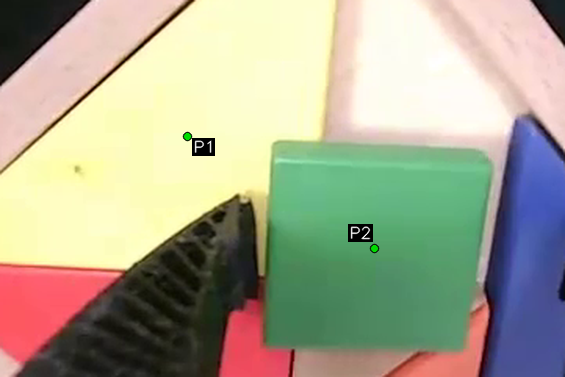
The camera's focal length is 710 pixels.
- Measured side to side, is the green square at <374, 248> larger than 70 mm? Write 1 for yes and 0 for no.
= 0
